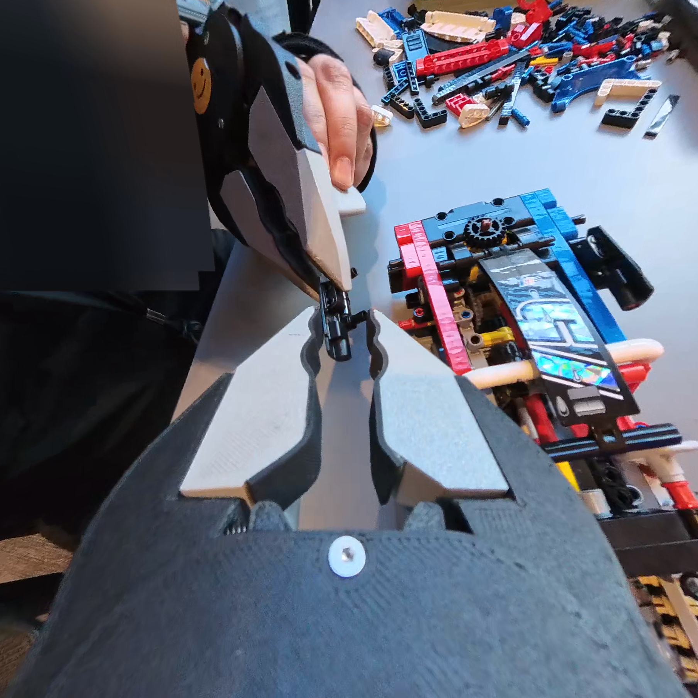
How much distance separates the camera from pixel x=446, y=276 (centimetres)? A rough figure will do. 17 centimetres
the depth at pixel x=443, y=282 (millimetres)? 164 millimetres
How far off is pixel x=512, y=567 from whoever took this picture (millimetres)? 50 millimetres
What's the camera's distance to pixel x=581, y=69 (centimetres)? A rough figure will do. 27 centimetres
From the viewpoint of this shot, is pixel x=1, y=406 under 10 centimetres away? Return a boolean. false
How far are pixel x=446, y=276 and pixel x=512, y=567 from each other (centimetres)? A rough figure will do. 14 centimetres
